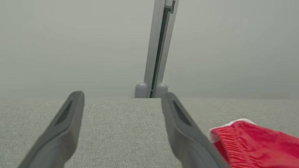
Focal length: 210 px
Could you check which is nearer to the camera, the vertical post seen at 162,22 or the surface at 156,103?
surface at 156,103
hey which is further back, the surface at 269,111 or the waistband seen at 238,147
surface at 269,111
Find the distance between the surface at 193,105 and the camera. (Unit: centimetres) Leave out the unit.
37.2
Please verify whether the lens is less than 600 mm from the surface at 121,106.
yes
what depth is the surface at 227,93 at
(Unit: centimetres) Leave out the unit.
75.3
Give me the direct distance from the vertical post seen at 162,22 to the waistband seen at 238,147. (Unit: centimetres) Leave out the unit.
44.4
